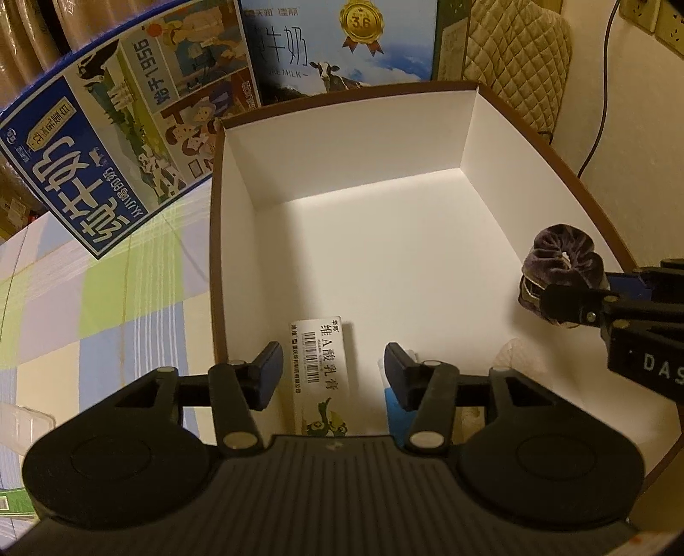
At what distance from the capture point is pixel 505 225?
28.6 cm

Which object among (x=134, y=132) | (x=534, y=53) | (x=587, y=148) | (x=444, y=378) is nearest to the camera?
(x=444, y=378)

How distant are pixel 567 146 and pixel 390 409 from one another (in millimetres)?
717

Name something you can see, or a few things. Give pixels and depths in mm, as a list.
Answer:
- white box (385, 265): 286 mm

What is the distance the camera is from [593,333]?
0.599 feet

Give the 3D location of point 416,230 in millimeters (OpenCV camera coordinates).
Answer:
(79, -41, 302)

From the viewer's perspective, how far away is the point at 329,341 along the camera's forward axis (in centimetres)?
22.5

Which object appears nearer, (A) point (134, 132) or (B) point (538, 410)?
(B) point (538, 410)

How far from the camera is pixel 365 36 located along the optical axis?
24.1cm

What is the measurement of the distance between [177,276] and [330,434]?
0.710ft

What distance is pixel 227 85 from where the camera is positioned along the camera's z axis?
0.966ft

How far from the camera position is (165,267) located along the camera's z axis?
30.6 cm

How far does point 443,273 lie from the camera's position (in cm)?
27.8

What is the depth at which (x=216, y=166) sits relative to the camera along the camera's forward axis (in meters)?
0.209

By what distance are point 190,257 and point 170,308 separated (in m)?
0.059

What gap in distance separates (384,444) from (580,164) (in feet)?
2.549

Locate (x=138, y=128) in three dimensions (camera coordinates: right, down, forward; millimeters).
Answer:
(-202, -148, 258)

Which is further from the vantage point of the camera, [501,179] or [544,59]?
[544,59]
